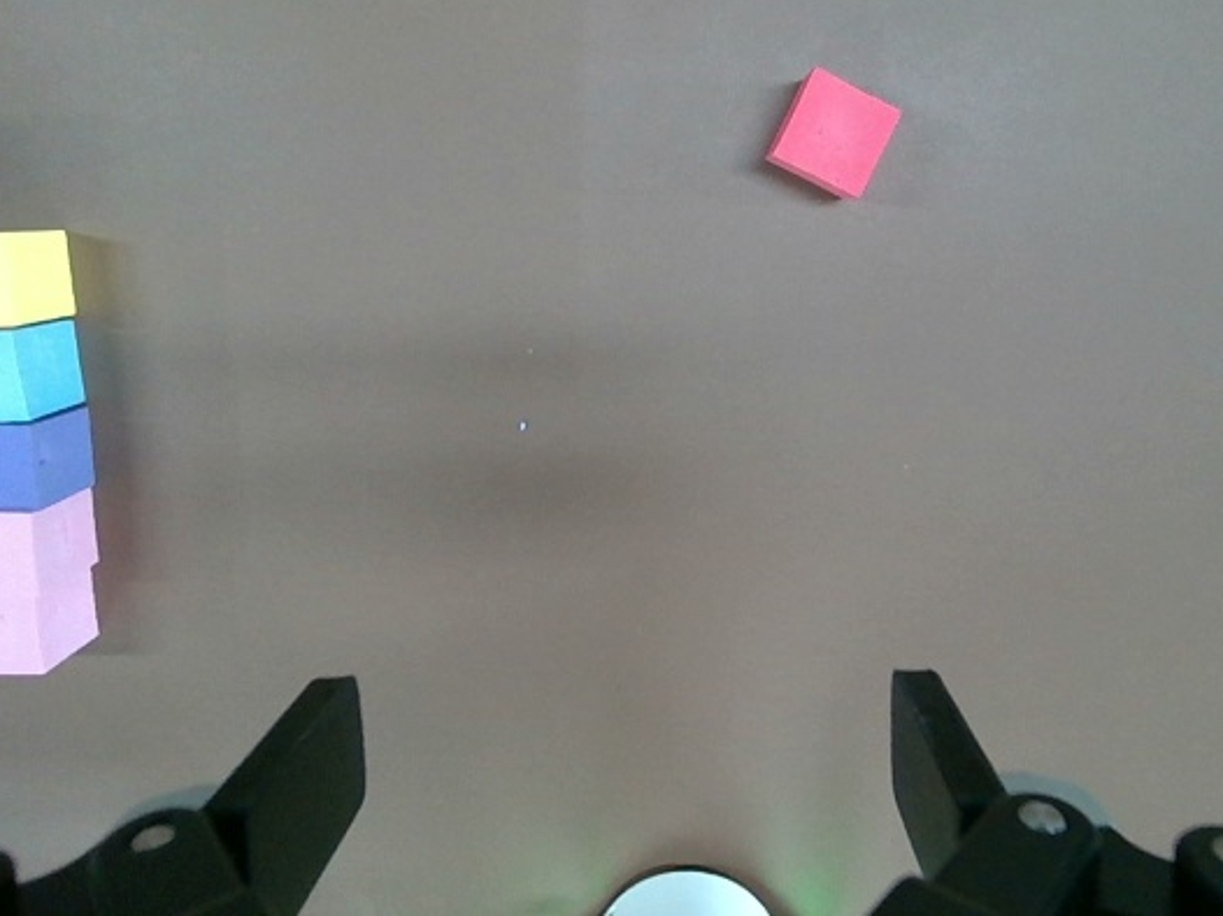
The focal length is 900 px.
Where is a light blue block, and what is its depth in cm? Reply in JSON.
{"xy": [17, 375], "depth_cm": 58.2}
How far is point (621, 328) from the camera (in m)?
0.633
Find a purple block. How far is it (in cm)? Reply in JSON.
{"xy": [8, 468], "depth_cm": 59.1}
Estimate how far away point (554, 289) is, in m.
0.629
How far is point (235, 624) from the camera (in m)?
0.676
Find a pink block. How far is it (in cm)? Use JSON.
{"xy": [838, 126], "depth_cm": 55.2}
